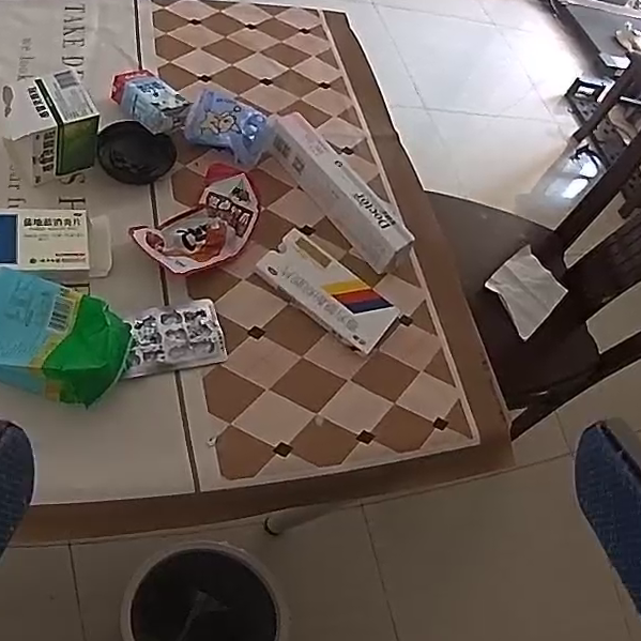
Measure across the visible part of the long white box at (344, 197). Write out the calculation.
Real span ≈ 15.1 cm
Opposite edges: (271, 119), (399, 255)
Span in the image = √((399 - 271)² + (255 - 119)²) = 187 px
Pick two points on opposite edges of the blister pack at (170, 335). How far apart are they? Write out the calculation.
Real span ≈ 4.4 cm
Opposite edges: (166, 307), (176, 371)
Span in the image = √((176 - 166)² + (371 - 307)²) = 65 px
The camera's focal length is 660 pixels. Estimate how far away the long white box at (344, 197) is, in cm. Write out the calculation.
Depth = focal length · real span / span in the image = 660 · 15.1 / 187 = 53.3 cm
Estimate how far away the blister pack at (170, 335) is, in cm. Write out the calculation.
Depth = focal length · real span / span in the image = 660 · 4.4 / 65 = 44.7 cm
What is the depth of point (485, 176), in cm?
174.5
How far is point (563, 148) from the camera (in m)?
1.965
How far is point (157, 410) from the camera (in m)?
0.394
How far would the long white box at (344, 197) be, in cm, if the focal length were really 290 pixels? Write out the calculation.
Depth = focal length · real span / span in the image = 290 · 15.1 / 187 = 23.4 cm
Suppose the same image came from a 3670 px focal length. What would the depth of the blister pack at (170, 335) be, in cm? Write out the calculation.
Depth = focal length · real span / span in the image = 3670 · 4.4 / 65 = 248.4 cm
